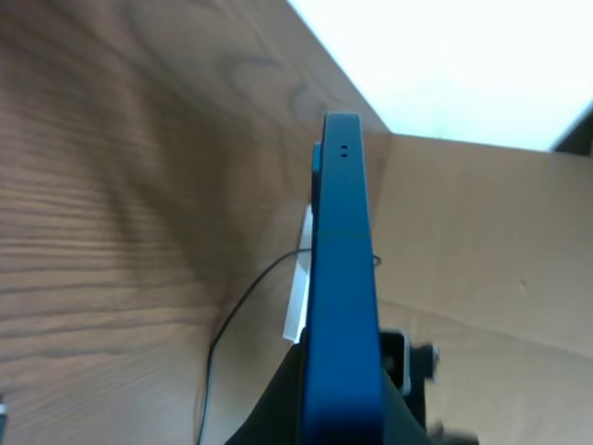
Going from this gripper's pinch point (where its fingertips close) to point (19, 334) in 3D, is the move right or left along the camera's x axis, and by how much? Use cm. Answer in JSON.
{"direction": "left", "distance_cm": 16.8}

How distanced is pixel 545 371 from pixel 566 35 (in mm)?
702

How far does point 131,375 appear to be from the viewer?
1.107ft

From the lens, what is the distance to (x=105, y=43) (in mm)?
258

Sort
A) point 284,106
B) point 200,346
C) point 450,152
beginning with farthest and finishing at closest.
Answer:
1. point 450,152
2. point 284,106
3. point 200,346

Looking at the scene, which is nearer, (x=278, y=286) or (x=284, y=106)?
(x=284, y=106)

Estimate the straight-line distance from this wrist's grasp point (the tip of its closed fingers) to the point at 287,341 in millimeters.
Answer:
564

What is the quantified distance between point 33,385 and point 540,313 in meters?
0.905

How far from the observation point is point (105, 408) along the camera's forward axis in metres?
0.318

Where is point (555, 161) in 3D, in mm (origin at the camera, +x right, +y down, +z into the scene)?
(571, -135, 831)

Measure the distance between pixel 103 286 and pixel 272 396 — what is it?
262 mm

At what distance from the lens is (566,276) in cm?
81.2

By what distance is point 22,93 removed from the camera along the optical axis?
22.3 centimetres

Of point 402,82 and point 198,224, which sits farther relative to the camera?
point 402,82

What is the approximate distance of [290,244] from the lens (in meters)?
0.578

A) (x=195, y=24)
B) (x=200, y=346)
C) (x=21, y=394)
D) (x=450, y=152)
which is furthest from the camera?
(x=450, y=152)

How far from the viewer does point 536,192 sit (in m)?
0.845

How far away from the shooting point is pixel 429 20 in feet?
1.549

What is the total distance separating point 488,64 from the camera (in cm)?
54.8

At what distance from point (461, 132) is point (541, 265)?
0.343 metres

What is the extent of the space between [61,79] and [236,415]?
17.33 inches

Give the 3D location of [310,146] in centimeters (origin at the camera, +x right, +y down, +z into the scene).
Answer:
(2.2, -10.8, 57.3)

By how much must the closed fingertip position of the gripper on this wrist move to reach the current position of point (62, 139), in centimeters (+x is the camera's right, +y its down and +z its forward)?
(-14.4, -8.3, 15.1)

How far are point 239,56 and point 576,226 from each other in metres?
0.799

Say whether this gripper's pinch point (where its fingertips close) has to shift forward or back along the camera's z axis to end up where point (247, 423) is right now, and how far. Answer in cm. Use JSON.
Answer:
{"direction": "back", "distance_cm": 3.4}

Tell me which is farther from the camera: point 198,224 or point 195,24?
point 198,224

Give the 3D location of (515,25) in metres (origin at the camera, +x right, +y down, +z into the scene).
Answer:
(0.258, -0.233, 0.447)
